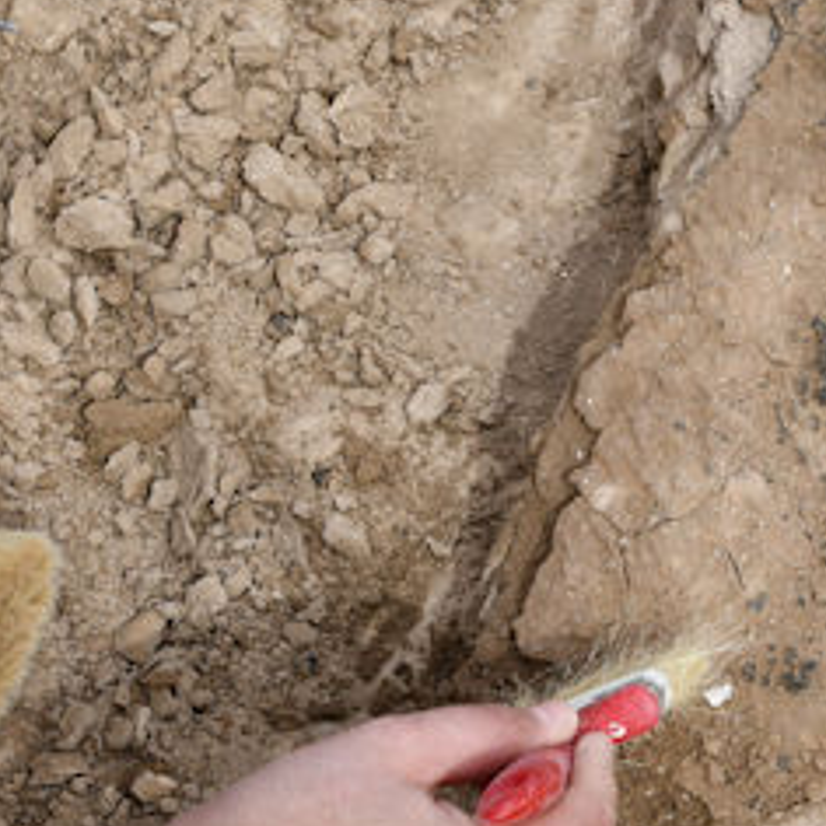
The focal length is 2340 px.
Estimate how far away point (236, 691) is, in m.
0.823
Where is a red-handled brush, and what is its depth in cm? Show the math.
Position in the image: (596, 715)
Edges: (477, 817), (715, 649)
Size in pixels = √((715 − 477)² + (817 − 649)²) = 291 px
Real size ≈ 9.0 cm
Distance = focal length × real size / size in pixels = 2340 × 9.0 / 291 = 72.4 cm
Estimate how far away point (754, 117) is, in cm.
85.1
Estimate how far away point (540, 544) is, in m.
0.803
